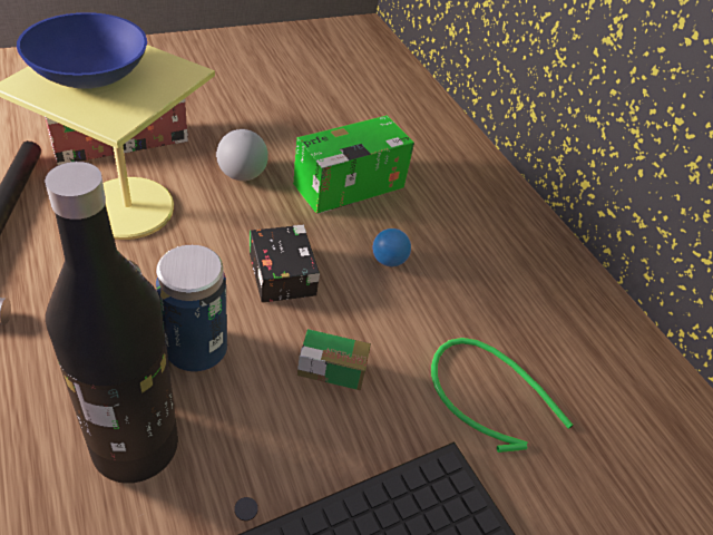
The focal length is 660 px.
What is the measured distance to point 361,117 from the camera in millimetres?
972

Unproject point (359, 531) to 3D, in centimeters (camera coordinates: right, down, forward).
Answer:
(0.2, 21.4, 53.5)

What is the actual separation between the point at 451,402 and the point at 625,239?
0.301m

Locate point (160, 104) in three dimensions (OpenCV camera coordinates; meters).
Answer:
(-0.190, -0.159, 0.630)

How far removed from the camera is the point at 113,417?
0.473 meters

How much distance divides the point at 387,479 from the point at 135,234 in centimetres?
39.4

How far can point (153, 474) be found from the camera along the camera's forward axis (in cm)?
55.4

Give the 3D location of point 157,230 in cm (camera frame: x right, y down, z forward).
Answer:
(-23.2, -4.4, 75.6)

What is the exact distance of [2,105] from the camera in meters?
0.885

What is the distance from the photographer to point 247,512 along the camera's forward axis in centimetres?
54.6

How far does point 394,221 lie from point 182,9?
54.2 cm

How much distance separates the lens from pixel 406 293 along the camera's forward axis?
743mm

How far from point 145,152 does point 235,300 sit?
28.3cm

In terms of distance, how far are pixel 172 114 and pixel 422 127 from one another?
0.362 m

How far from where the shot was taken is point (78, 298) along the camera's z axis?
0.401 metres

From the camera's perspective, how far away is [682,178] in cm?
68.7

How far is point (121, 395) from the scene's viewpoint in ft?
1.494
